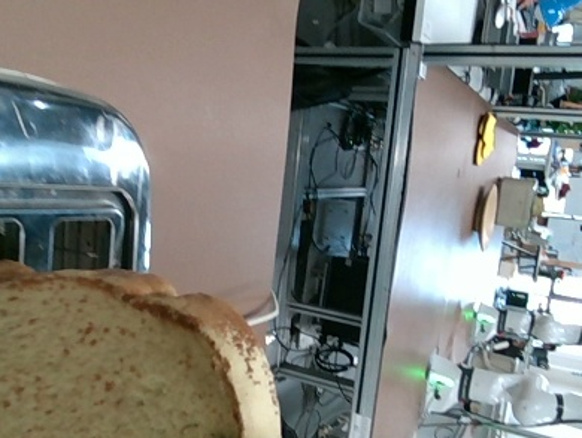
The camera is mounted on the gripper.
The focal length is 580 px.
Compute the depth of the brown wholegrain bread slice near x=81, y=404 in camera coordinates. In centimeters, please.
around 17.1 centimeters
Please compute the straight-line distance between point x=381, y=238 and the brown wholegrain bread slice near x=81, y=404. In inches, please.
around 49.1 inches
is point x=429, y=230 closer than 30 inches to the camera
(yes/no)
no
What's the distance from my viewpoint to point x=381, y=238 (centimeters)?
around 138.8 centimeters
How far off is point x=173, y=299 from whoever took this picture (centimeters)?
around 16.4 centimeters
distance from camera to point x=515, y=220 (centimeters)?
around 265.8 centimeters
